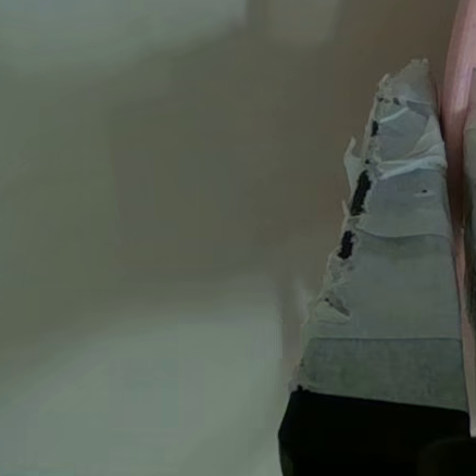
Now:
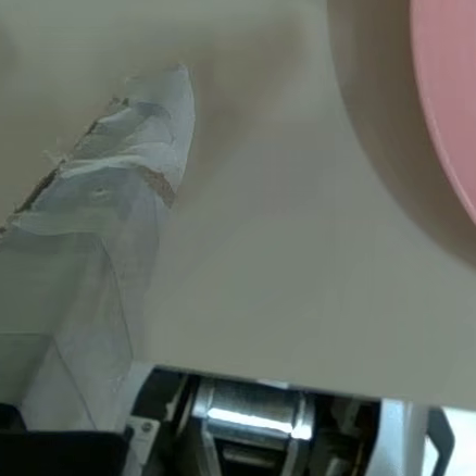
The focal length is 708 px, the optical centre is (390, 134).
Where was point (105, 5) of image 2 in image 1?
[57, 43]
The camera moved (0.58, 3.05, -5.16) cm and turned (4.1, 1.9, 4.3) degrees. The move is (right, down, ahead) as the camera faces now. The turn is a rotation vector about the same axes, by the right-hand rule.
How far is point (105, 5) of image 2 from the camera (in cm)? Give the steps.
Same point in image 1: (57, 43)
Lens distortion: small
Without the rotation = (57, 43) rotated by (-4.1, -1.9, -4.3) degrees = (26, 119)
Shift in y = 119 - 5 = 114 px
Pixels from centre = 119 - 134 = -15 px
Depth = (focal length × move down - pixels from centre × move ahead) / shift = (708 × 3.05 - (-15) × (-5.16)) / 114 = (2159.4 - 77.4) / 114 = 2082 / 114 = 18.3 cm
